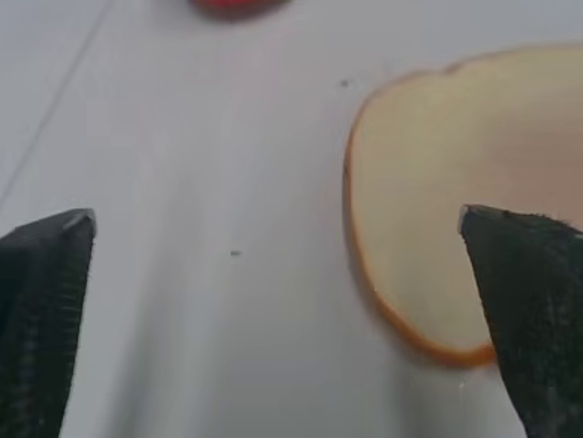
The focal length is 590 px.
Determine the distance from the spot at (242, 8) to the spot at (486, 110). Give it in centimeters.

It comes to 12.2 cm.

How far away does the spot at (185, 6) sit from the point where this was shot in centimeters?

26.5 cm from the camera.

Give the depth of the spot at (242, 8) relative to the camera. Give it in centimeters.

I'd estimate 25.5 cm.

